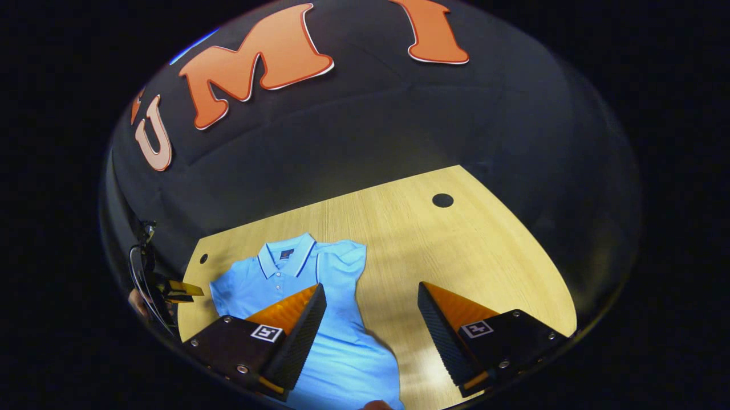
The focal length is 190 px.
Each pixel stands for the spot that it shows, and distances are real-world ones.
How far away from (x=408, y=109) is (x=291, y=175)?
1.099 ft

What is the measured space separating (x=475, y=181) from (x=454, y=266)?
283mm

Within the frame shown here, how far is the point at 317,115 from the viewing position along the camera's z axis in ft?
1.055

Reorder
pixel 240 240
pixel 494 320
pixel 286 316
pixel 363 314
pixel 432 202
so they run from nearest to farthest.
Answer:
pixel 494 320 < pixel 286 316 < pixel 363 314 < pixel 432 202 < pixel 240 240

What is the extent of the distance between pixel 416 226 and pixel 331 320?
0.260 metres

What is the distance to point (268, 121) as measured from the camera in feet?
1.002

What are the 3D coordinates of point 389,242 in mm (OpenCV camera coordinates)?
(47, 73, 352)

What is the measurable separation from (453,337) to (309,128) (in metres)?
0.421

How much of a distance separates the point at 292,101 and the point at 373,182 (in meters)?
0.318

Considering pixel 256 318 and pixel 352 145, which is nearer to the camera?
pixel 256 318

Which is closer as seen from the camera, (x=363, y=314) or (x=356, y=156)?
(x=363, y=314)

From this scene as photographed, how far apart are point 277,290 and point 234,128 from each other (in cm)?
40.8

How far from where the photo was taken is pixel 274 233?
1.523 ft

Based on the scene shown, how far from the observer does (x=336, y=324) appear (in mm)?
227

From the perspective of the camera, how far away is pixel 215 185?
392 millimetres

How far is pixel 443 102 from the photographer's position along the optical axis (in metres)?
0.326

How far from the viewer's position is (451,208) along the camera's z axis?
0.377 m

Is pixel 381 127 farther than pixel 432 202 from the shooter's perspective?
No

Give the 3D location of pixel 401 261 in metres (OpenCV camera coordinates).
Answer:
(0.062, 0.103, 0.310)

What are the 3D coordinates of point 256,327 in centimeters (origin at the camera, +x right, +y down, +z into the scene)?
(-5.6, 6.8, 6.2)

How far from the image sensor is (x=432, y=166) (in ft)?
1.603

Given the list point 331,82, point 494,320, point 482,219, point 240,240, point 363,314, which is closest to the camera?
point 494,320

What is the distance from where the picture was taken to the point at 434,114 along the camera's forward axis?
0.353 meters
